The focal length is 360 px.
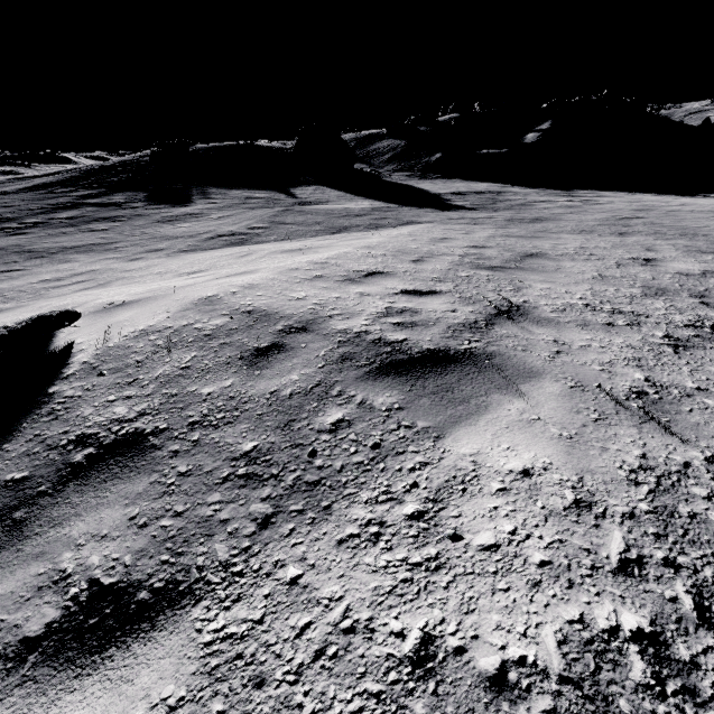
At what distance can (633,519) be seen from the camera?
1.64m

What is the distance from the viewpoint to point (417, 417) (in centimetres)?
244

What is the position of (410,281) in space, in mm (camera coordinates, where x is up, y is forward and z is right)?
(1082, 5153, 776)

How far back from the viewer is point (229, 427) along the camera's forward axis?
2.44 metres

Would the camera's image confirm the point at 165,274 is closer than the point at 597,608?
No

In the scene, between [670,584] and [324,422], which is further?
[324,422]

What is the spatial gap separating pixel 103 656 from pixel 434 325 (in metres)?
3.16

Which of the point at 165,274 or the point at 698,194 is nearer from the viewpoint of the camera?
the point at 165,274

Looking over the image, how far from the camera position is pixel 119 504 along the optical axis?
6.56ft

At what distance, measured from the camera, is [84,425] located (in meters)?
2.52

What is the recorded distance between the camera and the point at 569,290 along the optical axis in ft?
16.8

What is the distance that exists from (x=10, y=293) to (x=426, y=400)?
405 inches

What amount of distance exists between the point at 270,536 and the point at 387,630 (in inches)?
29.2

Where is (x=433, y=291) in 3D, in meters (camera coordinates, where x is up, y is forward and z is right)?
(0.86, 4.72, 1.01)

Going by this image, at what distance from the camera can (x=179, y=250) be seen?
10.5 metres

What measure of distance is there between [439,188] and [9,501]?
83.4 feet

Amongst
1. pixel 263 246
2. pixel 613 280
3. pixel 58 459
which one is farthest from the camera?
pixel 263 246

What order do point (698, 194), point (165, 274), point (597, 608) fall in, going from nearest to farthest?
1. point (597, 608)
2. point (165, 274)
3. point (698, 194)

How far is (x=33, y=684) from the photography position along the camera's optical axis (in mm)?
1374

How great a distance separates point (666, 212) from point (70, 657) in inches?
763

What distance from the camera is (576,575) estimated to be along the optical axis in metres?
1.41

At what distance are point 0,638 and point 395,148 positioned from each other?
8361cm

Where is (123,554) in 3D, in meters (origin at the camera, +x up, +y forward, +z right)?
(-0.97, 1.78, -1.15)
